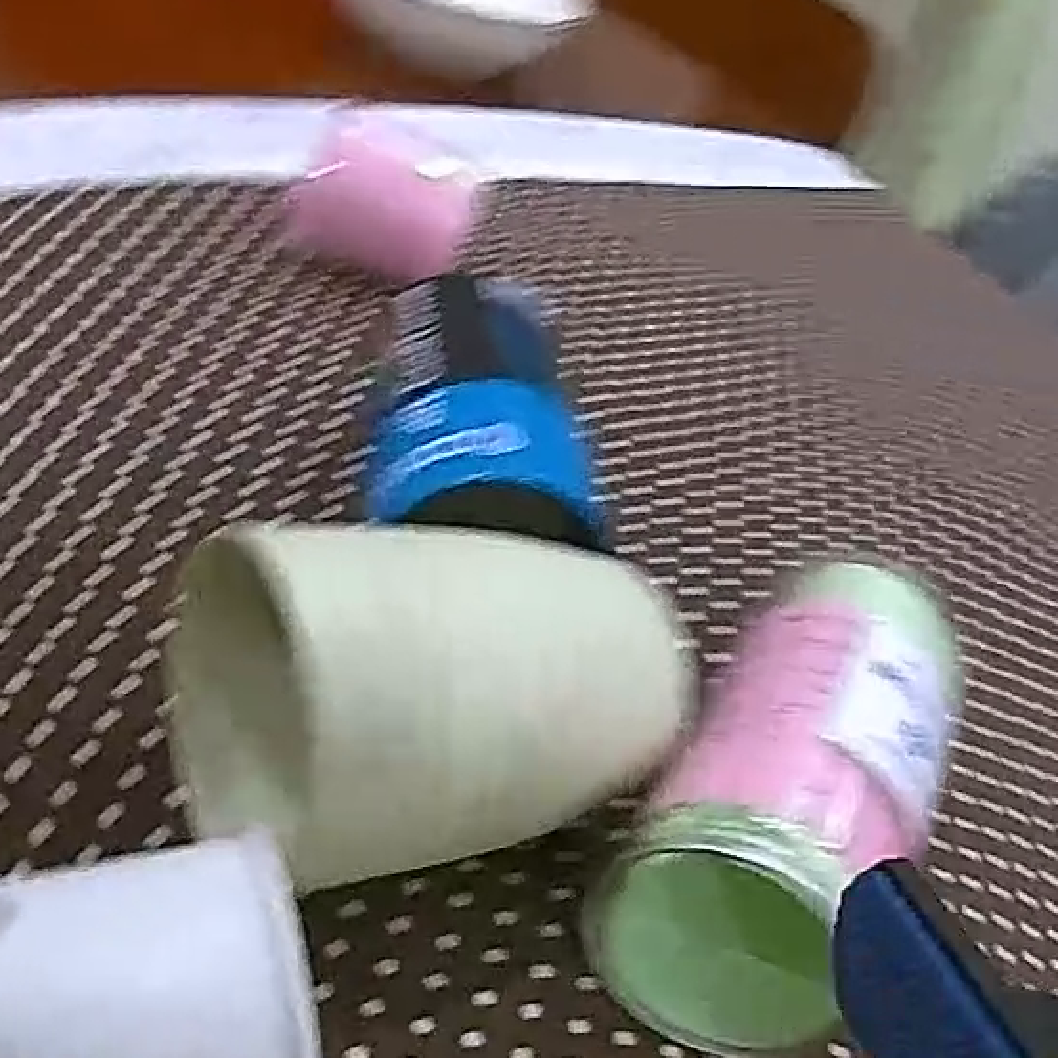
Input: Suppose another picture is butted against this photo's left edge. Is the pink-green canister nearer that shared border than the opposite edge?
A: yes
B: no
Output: B: no
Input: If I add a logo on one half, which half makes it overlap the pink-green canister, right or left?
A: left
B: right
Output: B: right
